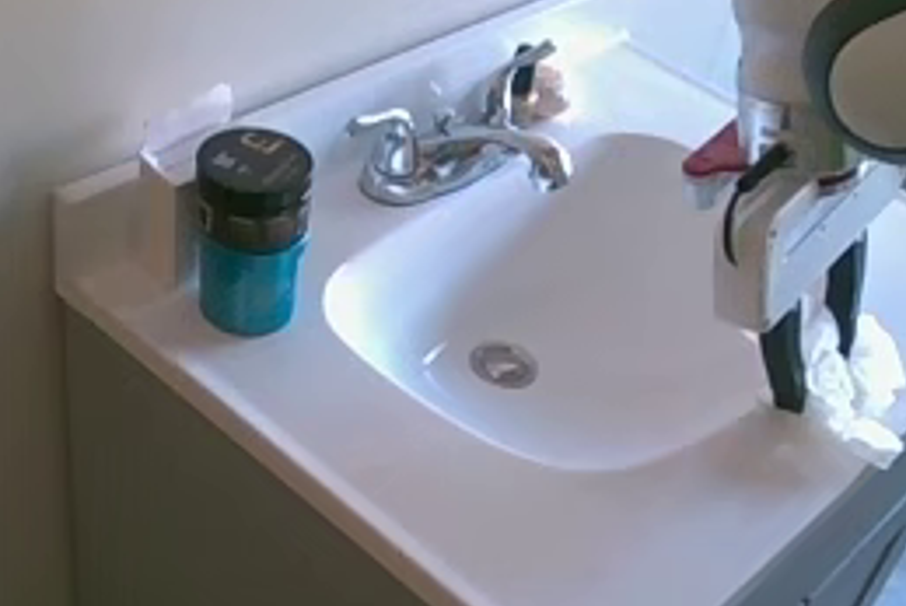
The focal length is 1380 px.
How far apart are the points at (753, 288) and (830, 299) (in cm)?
16.3
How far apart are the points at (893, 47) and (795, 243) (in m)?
0.191
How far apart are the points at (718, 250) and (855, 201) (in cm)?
12.3
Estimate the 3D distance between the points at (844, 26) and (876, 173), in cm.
23.9
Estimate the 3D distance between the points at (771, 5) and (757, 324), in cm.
18.0
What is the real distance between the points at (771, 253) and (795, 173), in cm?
5.1
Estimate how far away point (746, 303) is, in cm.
80.1
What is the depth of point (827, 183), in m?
0.815
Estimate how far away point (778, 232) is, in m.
0.792
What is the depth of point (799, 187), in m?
0.803
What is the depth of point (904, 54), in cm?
63.9
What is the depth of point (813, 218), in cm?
82.8
